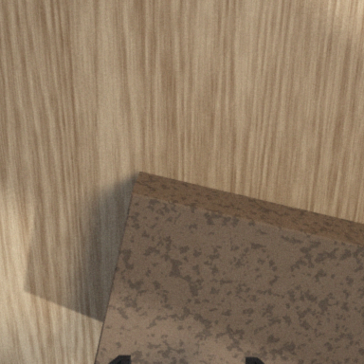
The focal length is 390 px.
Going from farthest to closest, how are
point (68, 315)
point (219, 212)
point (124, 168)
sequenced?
point (68, 315) → point (124, 168) → point (219, 212)

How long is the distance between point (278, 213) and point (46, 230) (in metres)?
0.112

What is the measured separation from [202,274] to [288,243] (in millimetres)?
38

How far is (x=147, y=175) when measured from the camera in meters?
0.180

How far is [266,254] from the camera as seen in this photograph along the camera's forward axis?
0.161m

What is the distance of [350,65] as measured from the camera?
170 mm

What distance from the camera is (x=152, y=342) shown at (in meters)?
0.174

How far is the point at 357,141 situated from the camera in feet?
0.589

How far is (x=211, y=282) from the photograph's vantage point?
16.5 centimetres

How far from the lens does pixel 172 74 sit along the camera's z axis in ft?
0.561

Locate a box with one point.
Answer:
(264, 284)

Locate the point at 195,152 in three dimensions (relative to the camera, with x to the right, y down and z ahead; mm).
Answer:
(6, -14, 182)

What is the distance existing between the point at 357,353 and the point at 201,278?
0.083m

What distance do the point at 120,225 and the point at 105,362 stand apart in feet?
0.203

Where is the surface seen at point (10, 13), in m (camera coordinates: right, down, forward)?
(-0.071, -0.070, 0.164)

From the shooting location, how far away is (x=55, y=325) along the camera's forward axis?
0.210 meters

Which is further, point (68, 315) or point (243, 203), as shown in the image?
point (68, 315)

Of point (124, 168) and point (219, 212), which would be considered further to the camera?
point (124, 168)
